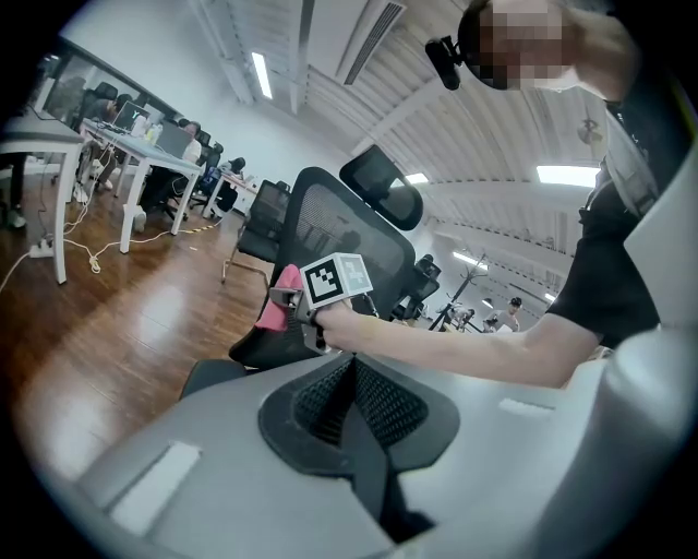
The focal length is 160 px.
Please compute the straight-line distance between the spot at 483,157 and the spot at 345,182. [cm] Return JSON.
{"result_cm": 245.7}
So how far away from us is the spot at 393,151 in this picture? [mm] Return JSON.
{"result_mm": 2745}
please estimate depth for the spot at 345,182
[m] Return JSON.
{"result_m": 0.437}
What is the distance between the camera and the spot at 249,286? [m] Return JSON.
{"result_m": 1.410}
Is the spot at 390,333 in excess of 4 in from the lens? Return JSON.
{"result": true}
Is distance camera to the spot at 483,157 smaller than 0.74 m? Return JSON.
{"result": false}
